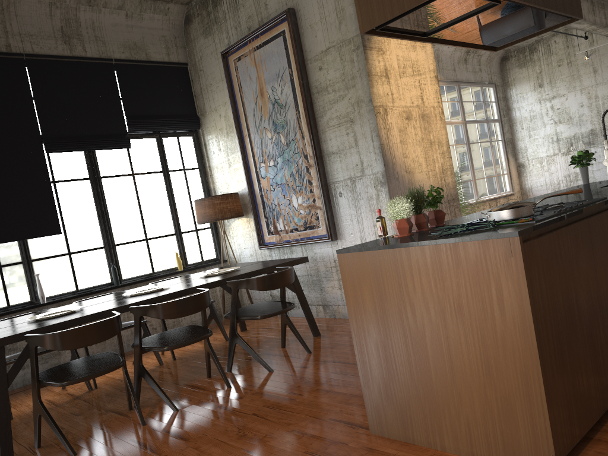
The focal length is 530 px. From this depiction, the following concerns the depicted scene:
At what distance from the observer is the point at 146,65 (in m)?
8.45

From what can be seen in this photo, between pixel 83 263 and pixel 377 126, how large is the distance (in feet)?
15.1

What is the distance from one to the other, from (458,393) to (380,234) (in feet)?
4.29

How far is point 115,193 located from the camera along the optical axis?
26.3 feet

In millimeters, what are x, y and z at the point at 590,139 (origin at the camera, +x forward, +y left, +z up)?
(14841, -8079, 2965)

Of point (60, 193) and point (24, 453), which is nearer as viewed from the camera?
point (24, 453)

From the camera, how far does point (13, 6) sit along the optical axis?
23.5 feet

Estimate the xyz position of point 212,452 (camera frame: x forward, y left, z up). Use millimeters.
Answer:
(3716, 644, -1467)

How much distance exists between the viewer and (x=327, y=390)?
4.53 metres

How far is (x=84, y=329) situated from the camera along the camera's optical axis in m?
4.19

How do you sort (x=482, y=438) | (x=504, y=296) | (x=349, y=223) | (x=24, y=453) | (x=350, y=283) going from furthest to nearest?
1. (x=349, y=223)
2. (x=24, y=453)
3. (x=350, y=283)
4. (x=482, y=438)
5. (x=504, y=296)

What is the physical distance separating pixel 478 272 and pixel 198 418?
2.83 metres

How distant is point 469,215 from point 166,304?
2765mm

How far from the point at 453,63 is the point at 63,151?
36.1ft

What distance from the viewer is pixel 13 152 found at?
23.2 ft

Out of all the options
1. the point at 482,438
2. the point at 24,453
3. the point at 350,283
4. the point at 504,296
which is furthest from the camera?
the point at 24,453

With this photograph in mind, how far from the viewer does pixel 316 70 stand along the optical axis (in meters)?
6.87

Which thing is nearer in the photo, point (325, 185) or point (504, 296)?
point (504, 296)

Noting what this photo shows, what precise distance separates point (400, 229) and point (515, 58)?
14.8 metres

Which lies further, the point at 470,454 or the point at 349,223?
the point at 349,223

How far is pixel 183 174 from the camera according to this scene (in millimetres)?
8820

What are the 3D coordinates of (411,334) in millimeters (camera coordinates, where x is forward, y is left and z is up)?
(3135, -639, -534)

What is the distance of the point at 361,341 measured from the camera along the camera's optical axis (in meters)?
3.45
